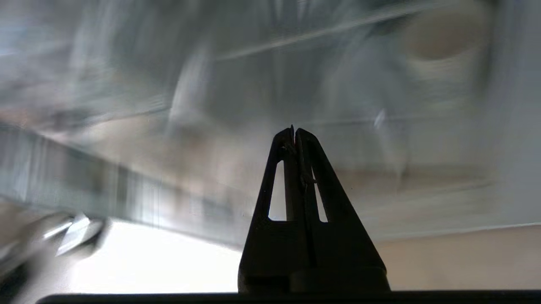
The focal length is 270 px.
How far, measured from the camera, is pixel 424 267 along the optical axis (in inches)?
12.50

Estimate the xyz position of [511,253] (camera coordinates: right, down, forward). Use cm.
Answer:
(24.7, 10.5, 28.1)

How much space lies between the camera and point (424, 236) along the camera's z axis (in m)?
0.328

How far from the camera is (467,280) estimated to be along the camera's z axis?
292mm

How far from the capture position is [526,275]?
270 millimetres

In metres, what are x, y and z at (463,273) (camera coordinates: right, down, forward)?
(0.208, 0.132, 0.295)

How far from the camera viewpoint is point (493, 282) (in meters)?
0.280

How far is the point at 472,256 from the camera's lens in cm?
29.7

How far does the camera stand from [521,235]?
282mm

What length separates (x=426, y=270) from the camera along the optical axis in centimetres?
31.5

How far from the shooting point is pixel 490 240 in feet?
0.963

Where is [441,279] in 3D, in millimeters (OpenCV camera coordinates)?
(190, 142, 305)
